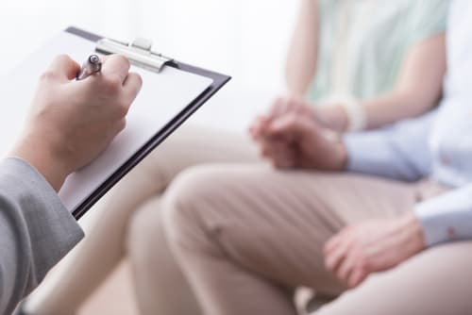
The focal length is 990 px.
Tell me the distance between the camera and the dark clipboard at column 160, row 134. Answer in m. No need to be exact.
1.3 m
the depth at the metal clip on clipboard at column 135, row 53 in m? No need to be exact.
1.3 m
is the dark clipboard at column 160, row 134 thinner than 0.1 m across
no
